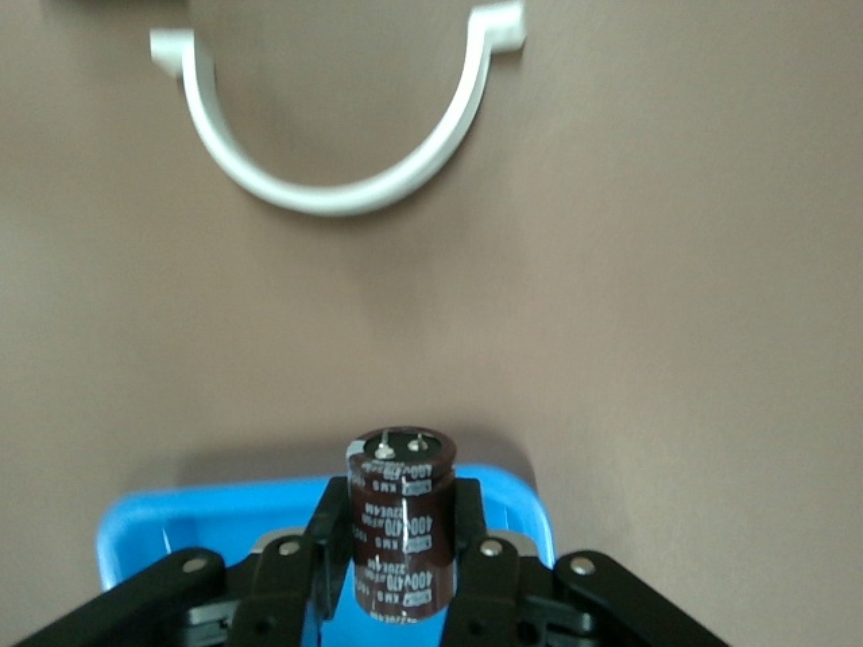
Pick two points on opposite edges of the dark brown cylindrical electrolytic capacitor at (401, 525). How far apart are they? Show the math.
Actual size: about 5.1 cm
Opposite edges: (401, 427), (401, 622)
Size in pixels = 622 - 427 = 195 px
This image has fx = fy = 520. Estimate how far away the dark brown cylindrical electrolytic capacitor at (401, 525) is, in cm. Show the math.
Distance = focal length * actual size / size in pixels = 520 * 5.1 / 195 = 13.6 cm
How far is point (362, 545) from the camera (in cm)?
14.2
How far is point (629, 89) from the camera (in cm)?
26.2
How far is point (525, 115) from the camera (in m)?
0.272
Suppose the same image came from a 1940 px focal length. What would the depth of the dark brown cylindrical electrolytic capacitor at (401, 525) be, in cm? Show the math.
Distance = focal length * actual size / size in pixels = 1940 * 5.1 / 195 = 50.7 cm
